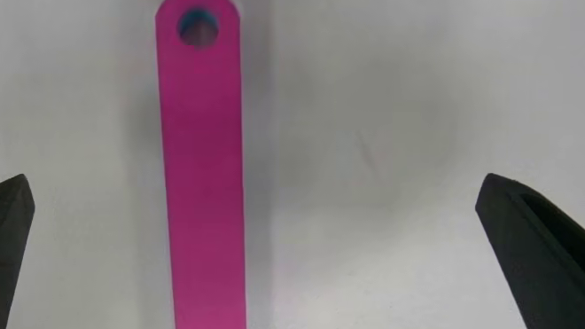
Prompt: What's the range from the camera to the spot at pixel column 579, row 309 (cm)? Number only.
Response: 9.3

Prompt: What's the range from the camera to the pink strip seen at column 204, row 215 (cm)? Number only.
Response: 14.8

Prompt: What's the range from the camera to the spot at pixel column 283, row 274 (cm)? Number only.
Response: 16.6

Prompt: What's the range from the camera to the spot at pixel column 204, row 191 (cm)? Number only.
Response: 14.6

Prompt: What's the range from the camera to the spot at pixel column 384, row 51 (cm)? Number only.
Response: 15.5

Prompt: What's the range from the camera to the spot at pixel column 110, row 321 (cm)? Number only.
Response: 16.2

